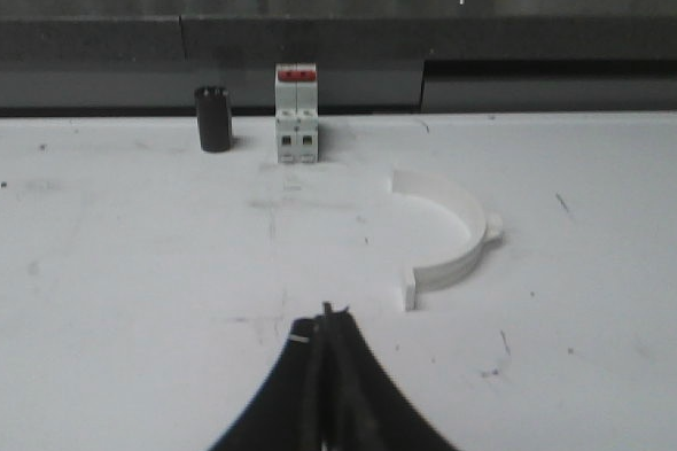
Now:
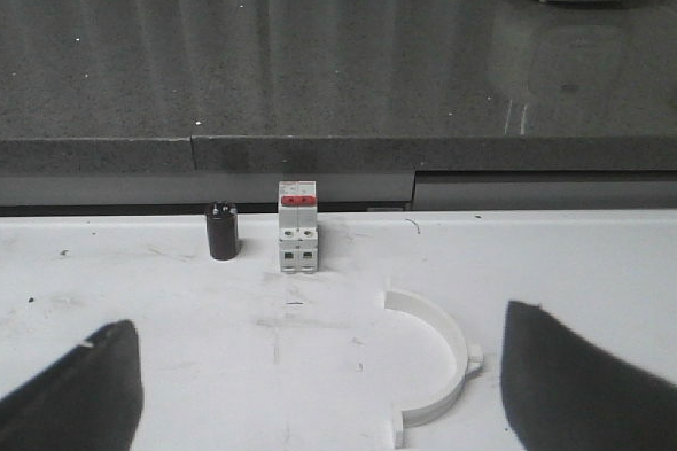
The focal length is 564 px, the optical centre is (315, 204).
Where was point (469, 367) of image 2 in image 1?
[488, 235]
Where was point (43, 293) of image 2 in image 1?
[17, 179]
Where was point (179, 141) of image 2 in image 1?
[167, 22]
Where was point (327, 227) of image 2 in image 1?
[329, 127]
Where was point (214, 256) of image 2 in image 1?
[205, 148]
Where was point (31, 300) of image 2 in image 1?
[4, 185]
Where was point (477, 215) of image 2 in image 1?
[491, 116]
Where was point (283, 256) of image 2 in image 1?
[281, 142]
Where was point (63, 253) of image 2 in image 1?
[42, 146]
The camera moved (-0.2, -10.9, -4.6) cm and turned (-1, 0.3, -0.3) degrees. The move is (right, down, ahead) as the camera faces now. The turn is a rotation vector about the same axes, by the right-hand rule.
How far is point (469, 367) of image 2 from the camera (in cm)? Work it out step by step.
Same point in image 1: (488, 235)
Lens distortion: small
Corrected for the turn = (488, 235) rotated by (1, -0.3, 0.3) degrees = (484, 226)
Disparity in y = 226 − 367 = -141 px
Pixels from centre = 226 − 204 = 22 px
Depth = (focal length × move down − pixels from centre × move ahead) / disparity = (564 × (-10.9) − 22 × (-4.6)) / (-141) = (-6147.6 − (-101.2)) / (-141) = -6046.4 / (-141) = 42.9 cm
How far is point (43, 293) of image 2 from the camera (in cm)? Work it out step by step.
Same point in image 1: (17, 179)
Lens distortion: small
Corrected for the turn = (17, 179) rotated by (1, -0.3, 0.3) degrees = (13, 167)
Disparity in y = 167 − 293 = -126 px
Pixels from centre = 167 − 204 = -37 px
Depth = (focal length × move down − pixels from centre × move ahead) / disparity = (564 × (-10.9) − (-37) × (-4.6)) / (-126) = (-6147.6 − 170.2) / (-126) = -6317.8 / (-126) = 50.1 cm
